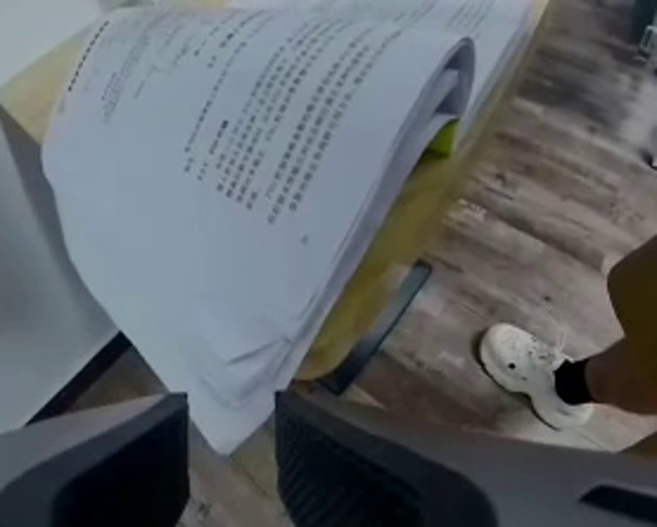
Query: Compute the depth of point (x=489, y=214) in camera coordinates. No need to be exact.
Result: 1.02 meters
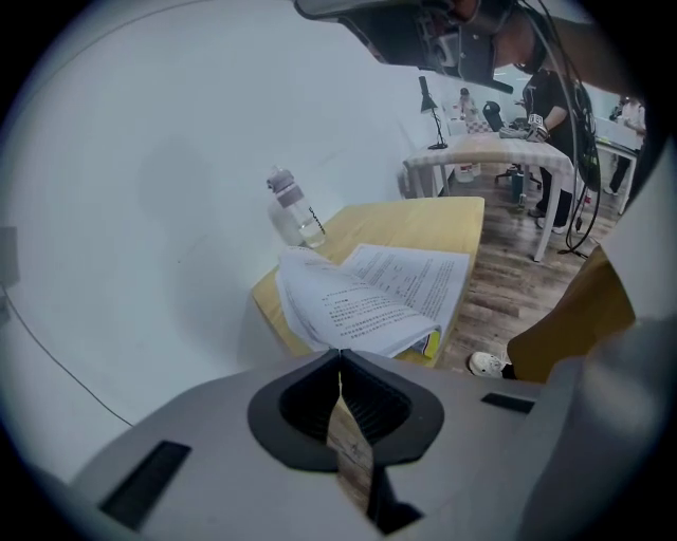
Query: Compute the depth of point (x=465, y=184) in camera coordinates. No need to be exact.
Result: 1.72 meters
